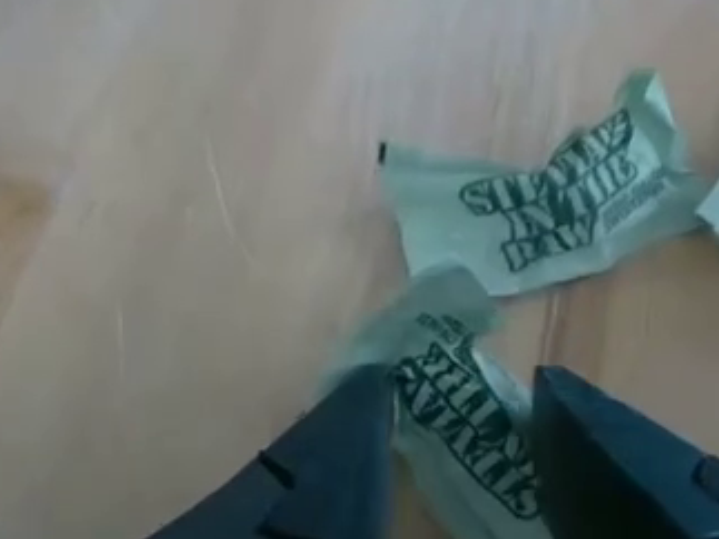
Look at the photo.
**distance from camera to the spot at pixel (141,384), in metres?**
0.116 metres

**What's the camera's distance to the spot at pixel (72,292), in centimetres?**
12.4 centimetres

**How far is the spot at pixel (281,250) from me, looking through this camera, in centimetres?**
12.5 centimetres

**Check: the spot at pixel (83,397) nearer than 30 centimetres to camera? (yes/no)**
yes

